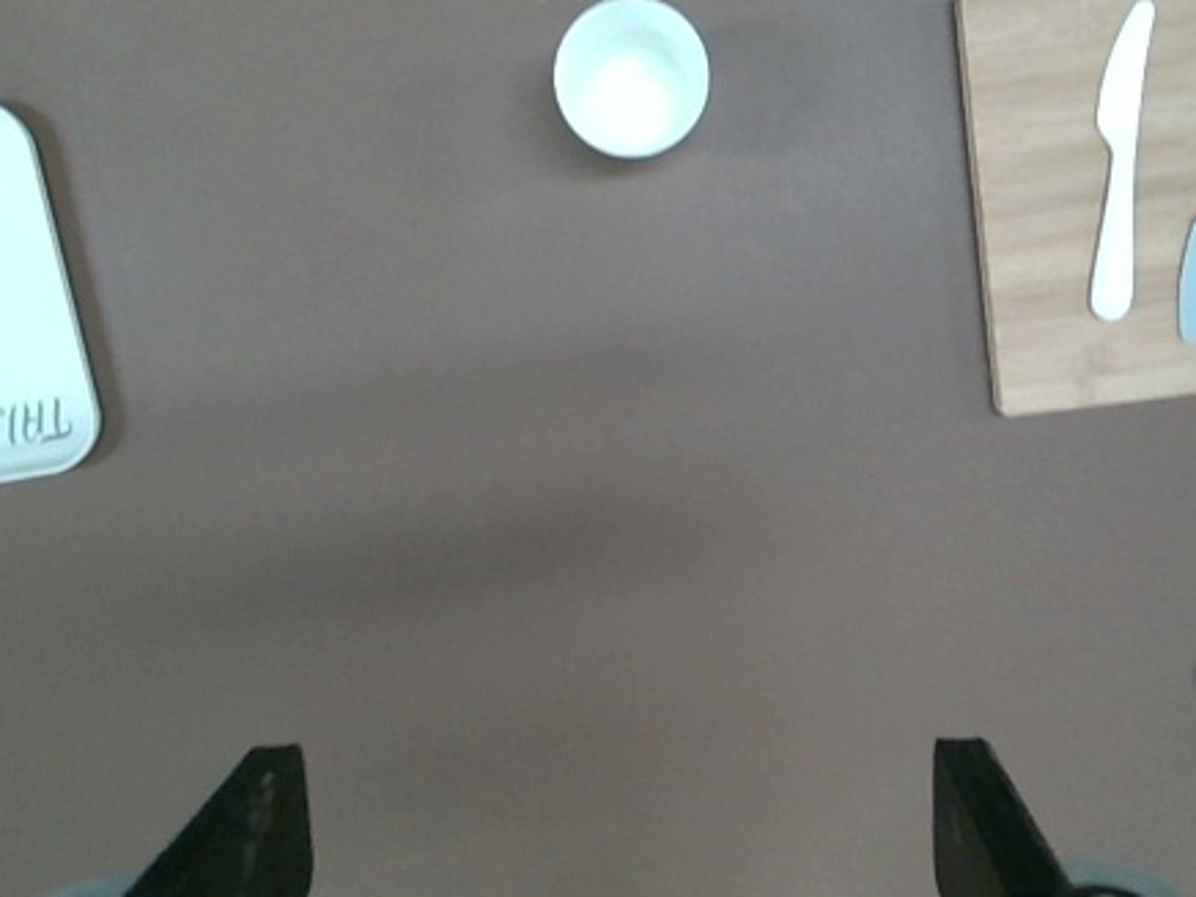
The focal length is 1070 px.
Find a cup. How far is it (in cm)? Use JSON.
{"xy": [632, 61], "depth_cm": 56.1}
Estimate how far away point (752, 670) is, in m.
0.642
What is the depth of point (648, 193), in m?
0.610
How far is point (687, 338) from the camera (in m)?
0.619
